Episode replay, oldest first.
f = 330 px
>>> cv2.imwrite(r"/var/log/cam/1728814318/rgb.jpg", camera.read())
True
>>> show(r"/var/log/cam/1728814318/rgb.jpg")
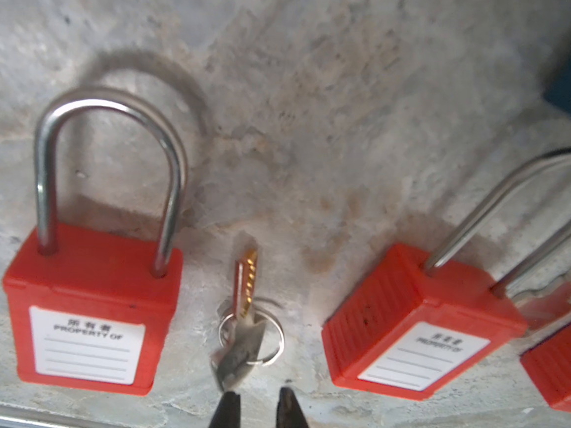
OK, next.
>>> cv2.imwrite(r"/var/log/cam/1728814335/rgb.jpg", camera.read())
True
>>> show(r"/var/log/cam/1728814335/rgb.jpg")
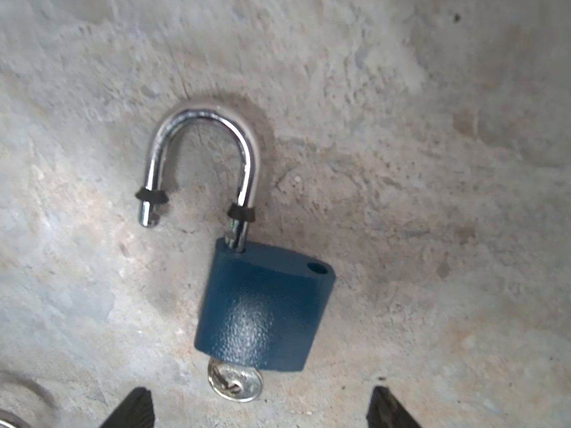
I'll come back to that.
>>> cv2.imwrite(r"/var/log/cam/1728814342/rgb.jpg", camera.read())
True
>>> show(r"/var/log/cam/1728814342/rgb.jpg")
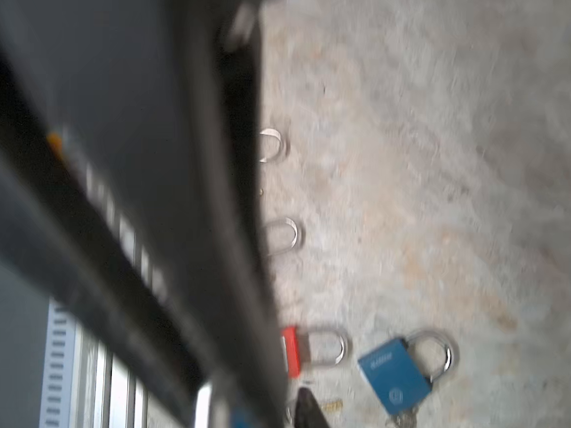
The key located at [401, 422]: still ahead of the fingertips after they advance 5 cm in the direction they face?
Yes
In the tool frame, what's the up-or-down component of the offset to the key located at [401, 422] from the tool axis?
17.5 cm down
